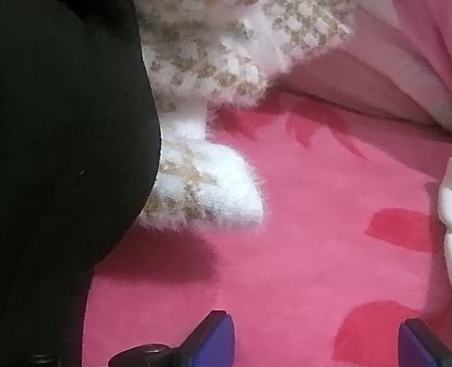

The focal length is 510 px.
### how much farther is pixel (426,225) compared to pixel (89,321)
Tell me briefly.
Just about 12.1 centimetres.

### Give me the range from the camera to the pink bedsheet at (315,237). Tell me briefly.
Close to 22.5 centimetres.

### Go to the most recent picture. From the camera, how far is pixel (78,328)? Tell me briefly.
13.1 centimetres, roughly.

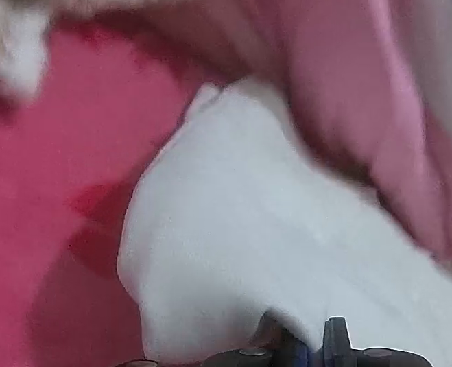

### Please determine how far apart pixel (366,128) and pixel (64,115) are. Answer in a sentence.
The distance is about 22.7 centimetres.

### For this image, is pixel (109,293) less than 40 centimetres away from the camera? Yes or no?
yes

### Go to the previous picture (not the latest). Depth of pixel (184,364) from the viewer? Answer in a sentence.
Its depth is about 10.9 centimetres.

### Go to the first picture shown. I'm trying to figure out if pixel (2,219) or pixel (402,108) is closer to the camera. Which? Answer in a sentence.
That would be pixel (2,219).

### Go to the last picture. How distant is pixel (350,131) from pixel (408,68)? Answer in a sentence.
I get 6.8 centimetres.

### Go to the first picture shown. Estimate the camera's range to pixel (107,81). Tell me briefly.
12.8 centimetres, roughly.

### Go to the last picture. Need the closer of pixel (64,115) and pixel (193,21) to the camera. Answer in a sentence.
Pixel (64,115) is nearer the lens.

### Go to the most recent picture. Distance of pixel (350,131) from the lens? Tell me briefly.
39.0 centimetres from the camera.

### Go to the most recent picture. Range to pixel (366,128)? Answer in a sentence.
It's about 38.1 centimetres away.

